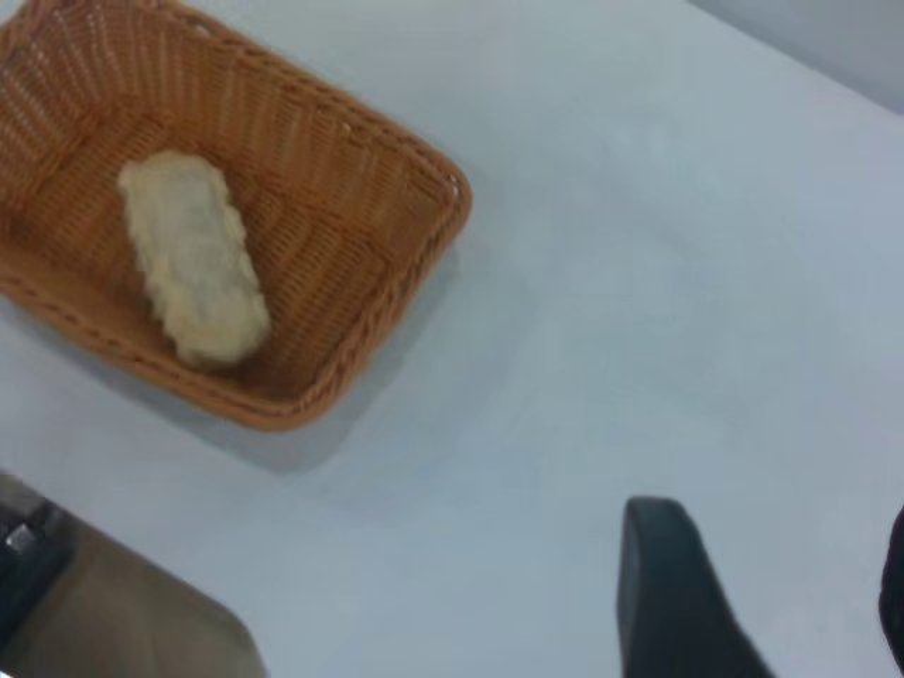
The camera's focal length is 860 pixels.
**To pick up the bread located at x=191, y=263, how wide is it across? [inches]**
To grasp the bread located at x=191, y=263, the gripper must open about 2.4 in.

**Please give distance of the basket located at x=408, y=239 from the bread located at x=191, y=263. [inches]**
In the real scene, the basket located at x=408, y=239 and the bread located at x=191, y=263 are separated by 5.1 in, point to point.

